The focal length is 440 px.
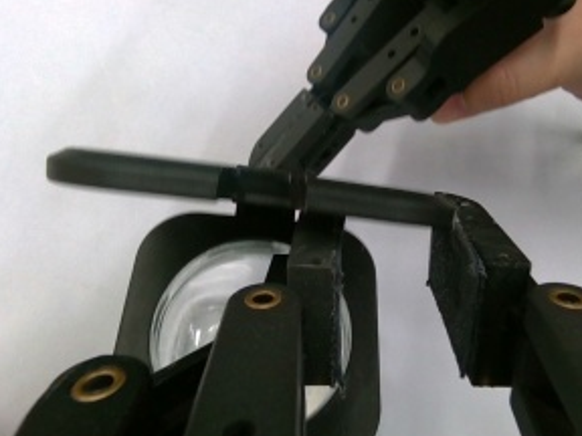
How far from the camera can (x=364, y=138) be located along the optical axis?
0.267 metres

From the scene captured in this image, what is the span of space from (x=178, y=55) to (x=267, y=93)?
2.37 inches

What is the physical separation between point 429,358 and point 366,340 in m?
0.100

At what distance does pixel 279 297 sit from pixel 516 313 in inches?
1.65

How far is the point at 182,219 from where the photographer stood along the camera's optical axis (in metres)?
0.142

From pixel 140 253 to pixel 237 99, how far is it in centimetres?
15.8

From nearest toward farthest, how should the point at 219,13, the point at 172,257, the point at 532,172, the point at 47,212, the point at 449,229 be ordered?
the point at 449,229, the point at 172,257, the point at 47,212, the point at 532,172, the point at 219,13

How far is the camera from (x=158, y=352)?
0.126 m

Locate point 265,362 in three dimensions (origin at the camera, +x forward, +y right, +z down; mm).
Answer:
(61, -3, 20)

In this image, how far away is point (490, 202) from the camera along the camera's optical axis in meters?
0.253

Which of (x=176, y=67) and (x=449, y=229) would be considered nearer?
(x=449, y=229)

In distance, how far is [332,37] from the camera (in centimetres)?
17.8

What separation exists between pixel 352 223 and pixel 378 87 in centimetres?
10.2

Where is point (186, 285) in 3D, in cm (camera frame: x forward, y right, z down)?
(13.6, -3.1, 2.0)

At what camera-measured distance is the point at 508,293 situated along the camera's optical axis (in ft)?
0.240

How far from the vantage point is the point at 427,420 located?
0.644ft

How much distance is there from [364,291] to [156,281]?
6.1cm

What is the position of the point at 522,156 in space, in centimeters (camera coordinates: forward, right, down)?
(27.1, 15.1, -4.0)

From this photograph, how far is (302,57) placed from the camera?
11.47 inches

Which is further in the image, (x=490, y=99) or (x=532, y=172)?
(x=532, y=172)

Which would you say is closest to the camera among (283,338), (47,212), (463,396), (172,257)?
(283,338)

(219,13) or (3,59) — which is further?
(219,13)

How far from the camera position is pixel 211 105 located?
267 millimetres
